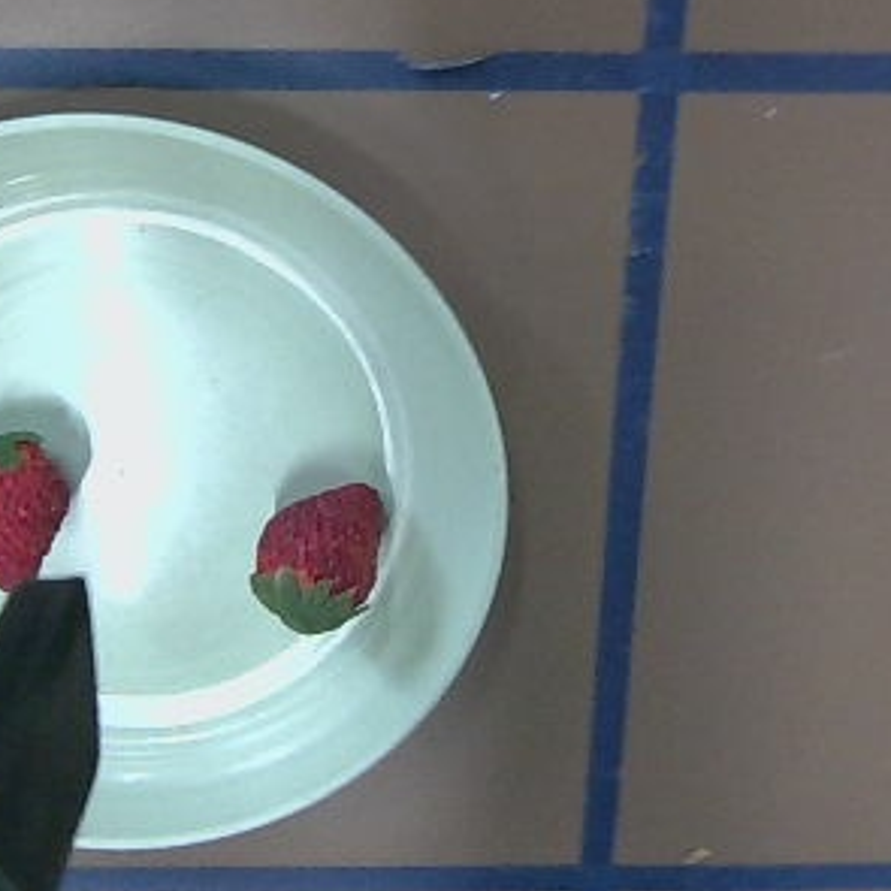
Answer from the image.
Poking the plate near x=131, y=288 so it moves toward the image's vertical centre line: left or right side? -> left
Would you be wrong to say the plate near x=131, y=288 is in neither the centre nor the left of the picture? -> yes
